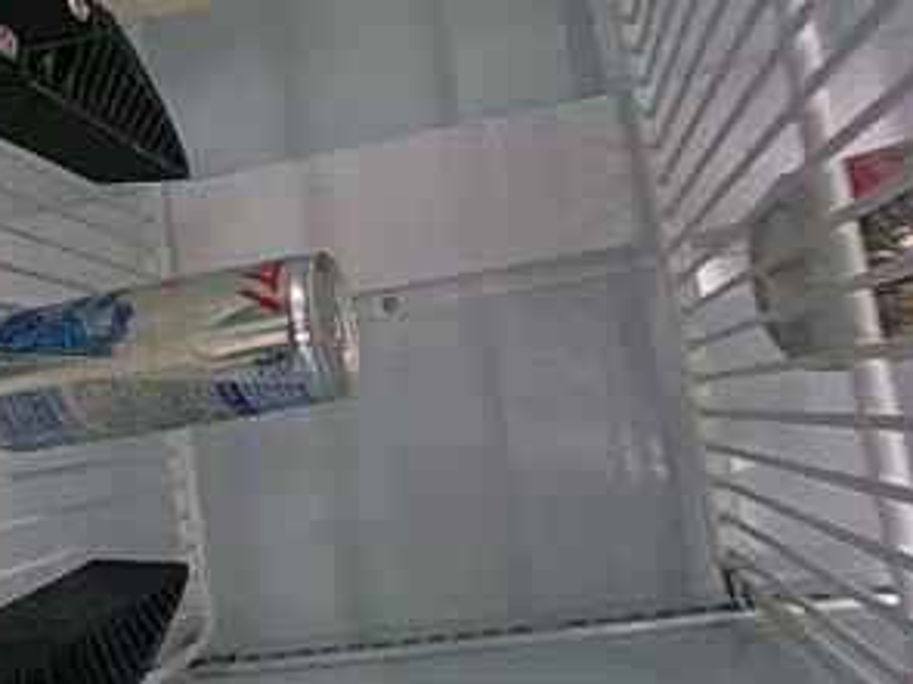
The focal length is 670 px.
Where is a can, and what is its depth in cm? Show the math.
Position in the image: (171, 354)
Edges: (142, 285), (168, 428)
Size in pixels = sqrt((168 - 142)**2 + (428 - 285)**2) = 145 px
Physical size ~ 4.9 cm
Depth = focal length * physical size / size in pixels = 670 * 4.9 / 145 = 22.6 cm
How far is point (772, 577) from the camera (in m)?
0.282
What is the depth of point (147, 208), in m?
0.393
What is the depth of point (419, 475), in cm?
38.4
